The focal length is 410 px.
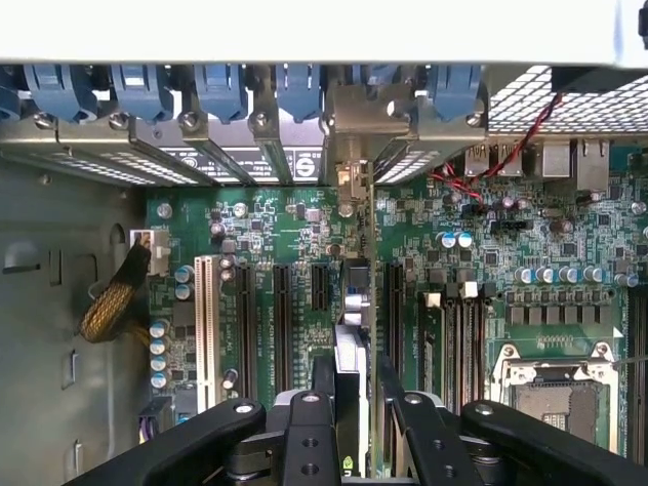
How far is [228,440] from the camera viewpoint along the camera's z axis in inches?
3.64

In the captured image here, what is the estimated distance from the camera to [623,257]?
231mm

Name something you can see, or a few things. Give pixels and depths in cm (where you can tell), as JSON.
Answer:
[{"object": "gpu", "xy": [351, 330]}, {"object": "CPU socket", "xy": [554, 391], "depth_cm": 22.9}, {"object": "green motherboard", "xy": [273, 216], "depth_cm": 22.4}]

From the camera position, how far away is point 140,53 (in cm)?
7.2

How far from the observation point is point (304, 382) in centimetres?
22.5

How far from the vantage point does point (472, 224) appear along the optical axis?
0.746 feet

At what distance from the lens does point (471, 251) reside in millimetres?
227

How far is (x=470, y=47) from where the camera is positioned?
0.244ft

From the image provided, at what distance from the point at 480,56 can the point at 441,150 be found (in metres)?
0.057

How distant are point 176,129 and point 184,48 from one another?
0.171ft

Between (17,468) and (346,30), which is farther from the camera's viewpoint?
(17,468)

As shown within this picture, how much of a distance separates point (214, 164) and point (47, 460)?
0.128 metres

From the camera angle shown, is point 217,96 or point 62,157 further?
point 62,157

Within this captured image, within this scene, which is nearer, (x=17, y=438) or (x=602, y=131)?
(x=17, y=438)

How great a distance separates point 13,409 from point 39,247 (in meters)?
0.056

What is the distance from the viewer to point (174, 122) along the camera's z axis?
117 mm

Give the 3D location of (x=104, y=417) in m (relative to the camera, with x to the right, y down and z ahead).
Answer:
(-0.103, 0.082, 0.186)

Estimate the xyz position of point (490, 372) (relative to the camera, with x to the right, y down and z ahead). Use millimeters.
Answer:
(95, 74, 229)
